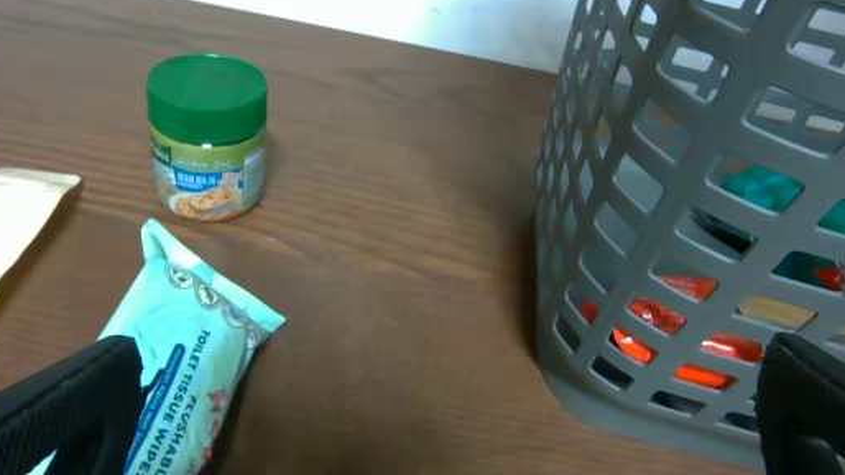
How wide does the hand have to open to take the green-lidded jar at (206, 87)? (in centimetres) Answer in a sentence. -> It's about 6.1 centimeters across.
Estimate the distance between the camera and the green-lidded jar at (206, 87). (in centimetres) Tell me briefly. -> Approximately 29.7 centimeters.
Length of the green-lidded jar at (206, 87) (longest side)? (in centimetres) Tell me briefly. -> Probably 9.9 centimeters.
